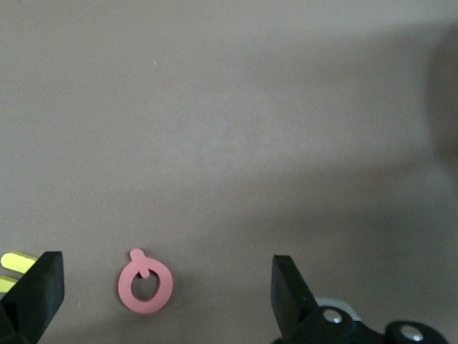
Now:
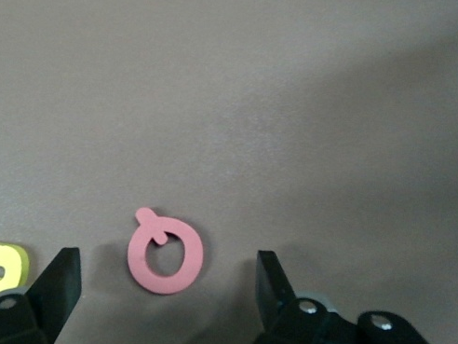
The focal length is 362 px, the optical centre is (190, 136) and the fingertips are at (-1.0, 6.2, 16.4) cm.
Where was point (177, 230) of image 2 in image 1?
[157, 269]
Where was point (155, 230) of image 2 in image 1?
[142, 266]
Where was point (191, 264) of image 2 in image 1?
[163, 295]
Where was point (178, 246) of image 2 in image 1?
[155, 281]
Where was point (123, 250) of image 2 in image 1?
[115, 277]
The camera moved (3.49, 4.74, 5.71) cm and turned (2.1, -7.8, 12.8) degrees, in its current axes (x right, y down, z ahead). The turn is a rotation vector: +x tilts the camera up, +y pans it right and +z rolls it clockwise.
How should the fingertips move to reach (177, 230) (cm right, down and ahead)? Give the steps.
Same point in image 1: (157, 269)
Lens distortion: small
Without the rotation = (157, 269) rotated by (-2.1, 7.8, -12.8) degrees = (238, 283)
Shift in x = 238 − 177 = 61 px
Pixels from centre = 238 − 190 = 48 px
Depth = (focal length × move right − pixels from centre × move ahead) ÷ shift = (362 × 3.49 − 48 × 5.71) ÷ 61 = (1263.38 − 274.08) ÷ 61 = 989.3 ÷ 61 = 16.2 cm
Right of the camera = (x − centre x) × depth ÷ focal length = (177 − 190) × 16.2 ÷ 362 = -0.6 cm
Down from the camera = (y − centre y) × depth ÷ focal length = (230 − 136) × 16.2 ÷ 362 = 4.2 cm
Offset = (right, down, depth) − fingertips = (-0.6, 4.2, 16.2) − (-1.0, 6.2, 16.4) = (0.4, -2.0, -0.2) cm
Would the fingertips close on that exact spot? no
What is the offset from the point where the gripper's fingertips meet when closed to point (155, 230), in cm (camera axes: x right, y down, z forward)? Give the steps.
Same point in image 1: (142, 266)
Lens distortion: small
Without the rotation = (142, 266) rotated by (-2.1, 7.8, -12.8) degrees = (223, 283)
Shift in x = 223 − 155 = 68 px
Pixels from centre = 223 − 190 = 33 px
Depth = (focal length × move right − pixels from centre × move ahead) ÷ shift = (362 × 3.49 − 33 × 5.71) ÷ 68 = (1263.38 − 188.43) ÷ 68 = 1074.95 ÷ 68 = 15.8 cm
Right of the camera = (x − centre x) × depth ÷ focal length = (155 − 190) × 15.8 ÷ 362 = -1.5 cm
Down from the camera = (y − centre y) × depth ÷ focal length = (230 − 136) × 15.8 ÷ 362 = 4.1 cm
Offset = (right, down, depth) − fingertips = (-1.5, 4.1, 15.8) − (-1.0, 6.2, 16.4) = (-0.5, -2.1, -0.6) cm
Would the fingertips close on that exact spot? no
